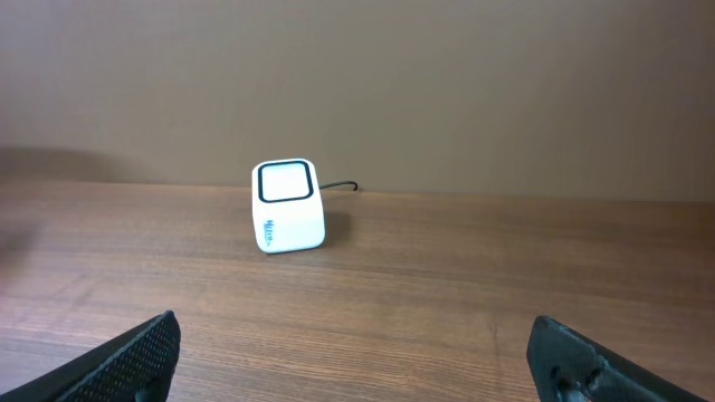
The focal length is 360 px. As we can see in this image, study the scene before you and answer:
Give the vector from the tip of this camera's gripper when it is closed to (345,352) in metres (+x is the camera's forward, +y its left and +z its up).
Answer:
(0.224, 0.007, -0.100)

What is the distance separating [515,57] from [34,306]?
664 millimetres

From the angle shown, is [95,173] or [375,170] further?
[95,173]

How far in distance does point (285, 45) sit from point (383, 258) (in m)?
0.355

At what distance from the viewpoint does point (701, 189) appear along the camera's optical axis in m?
0.539

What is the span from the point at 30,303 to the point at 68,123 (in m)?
0.430

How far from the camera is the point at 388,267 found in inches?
16.95

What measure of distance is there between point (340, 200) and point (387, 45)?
0.817 feet

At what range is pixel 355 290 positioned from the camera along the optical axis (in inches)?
15.45

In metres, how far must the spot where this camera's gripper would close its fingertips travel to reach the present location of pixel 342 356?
0.242

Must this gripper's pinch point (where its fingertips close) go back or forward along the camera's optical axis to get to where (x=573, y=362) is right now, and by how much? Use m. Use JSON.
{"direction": "back", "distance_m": 0.019}

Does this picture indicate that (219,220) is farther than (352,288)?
Yes

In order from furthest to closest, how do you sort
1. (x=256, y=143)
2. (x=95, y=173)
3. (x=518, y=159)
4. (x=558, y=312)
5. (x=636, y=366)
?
(x=95, y=173)
(x=256, y=143)
(x=518, y=159)
(x=558, y=312)
(x=636, y=366)

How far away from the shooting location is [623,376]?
0.063m

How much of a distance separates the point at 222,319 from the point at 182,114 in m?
0.419

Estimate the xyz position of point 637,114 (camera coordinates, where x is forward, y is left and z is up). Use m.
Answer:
(0.509, -0.402, 0.121)

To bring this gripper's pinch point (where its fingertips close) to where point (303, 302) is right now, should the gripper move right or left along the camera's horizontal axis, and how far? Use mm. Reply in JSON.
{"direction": "left", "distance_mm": 53}

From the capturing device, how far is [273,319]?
0.359 m

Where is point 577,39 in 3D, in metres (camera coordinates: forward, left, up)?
(0.480, -0.298, 0.215)

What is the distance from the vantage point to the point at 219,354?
322mm

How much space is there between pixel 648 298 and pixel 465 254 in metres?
0.184

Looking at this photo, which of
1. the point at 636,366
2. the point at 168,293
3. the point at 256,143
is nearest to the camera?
the point at 636,366

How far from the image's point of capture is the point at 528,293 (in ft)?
1.236

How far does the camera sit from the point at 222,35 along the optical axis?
559 mm

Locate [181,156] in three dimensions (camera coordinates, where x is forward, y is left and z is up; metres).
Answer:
(0.674, 0.322, 0.081)

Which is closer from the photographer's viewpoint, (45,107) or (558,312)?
(558,312)

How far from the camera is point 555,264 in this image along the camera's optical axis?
42.1 centimetres
